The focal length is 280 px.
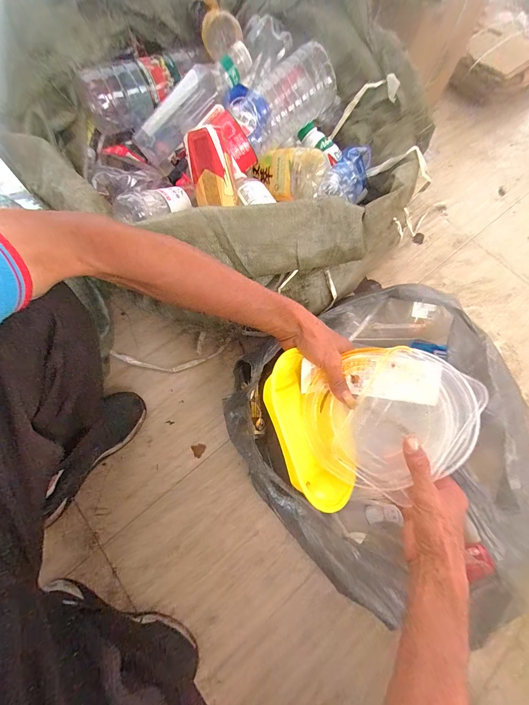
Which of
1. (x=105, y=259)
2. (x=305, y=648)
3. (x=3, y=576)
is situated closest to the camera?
(x=105, y=259)

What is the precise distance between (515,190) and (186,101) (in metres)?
1.038

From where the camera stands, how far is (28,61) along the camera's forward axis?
41.5cm

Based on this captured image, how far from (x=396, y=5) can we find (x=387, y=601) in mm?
1186

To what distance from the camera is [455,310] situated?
508 mm

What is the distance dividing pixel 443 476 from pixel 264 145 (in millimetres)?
603

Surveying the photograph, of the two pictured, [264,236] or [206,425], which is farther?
[206,425]

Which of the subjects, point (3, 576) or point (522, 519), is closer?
point (3, 576)

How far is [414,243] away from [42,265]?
884 mm

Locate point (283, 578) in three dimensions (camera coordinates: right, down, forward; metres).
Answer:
(0.034, 0.413, 0.520)

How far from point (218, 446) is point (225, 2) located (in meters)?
0.911

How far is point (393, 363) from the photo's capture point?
361 mm

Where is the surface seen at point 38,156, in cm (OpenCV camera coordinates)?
(-33.7, -29.2, 42.5)

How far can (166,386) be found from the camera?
636 millimetres

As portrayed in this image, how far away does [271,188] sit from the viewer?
57.4 centimetres

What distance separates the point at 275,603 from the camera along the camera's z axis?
0.505m

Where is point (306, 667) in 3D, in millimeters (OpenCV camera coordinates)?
(70, 530, 479)

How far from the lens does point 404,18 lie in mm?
692

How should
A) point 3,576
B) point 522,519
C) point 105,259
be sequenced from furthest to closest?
point 522,519 > point 3,576 > point 105,259

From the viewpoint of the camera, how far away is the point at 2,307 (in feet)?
0.671

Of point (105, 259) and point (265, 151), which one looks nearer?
point (105, 259)

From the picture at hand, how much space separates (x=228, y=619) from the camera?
493mm

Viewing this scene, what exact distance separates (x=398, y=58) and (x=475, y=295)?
567 mm
